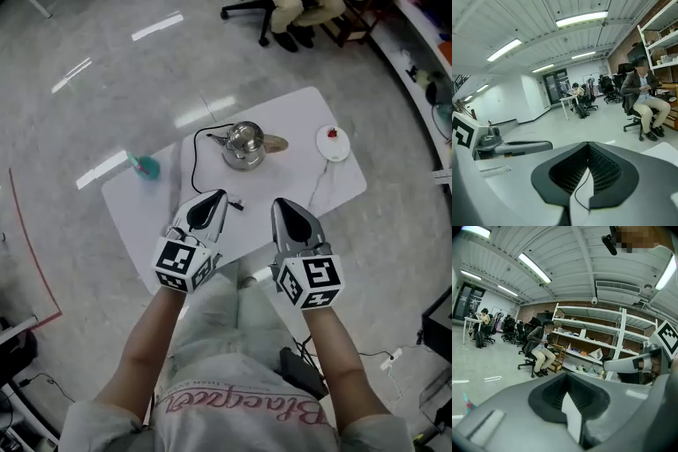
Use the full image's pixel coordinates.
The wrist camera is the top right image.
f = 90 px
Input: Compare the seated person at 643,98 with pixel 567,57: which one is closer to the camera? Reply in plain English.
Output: From the camera's viewpoint, the closer of the seated person at 643,98 and pixel 567,57 is the seated person at 643,98.
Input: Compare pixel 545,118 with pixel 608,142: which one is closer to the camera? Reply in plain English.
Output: From the camera's viewpoint, the closer of pixel 545,118 and pixel 608,142 is pixel 608,142.
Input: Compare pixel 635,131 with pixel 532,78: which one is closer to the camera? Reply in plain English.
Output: From the camera's viewpoint, the closer of pixel 635,131 and pixel 532,78 is pixel 635,131.
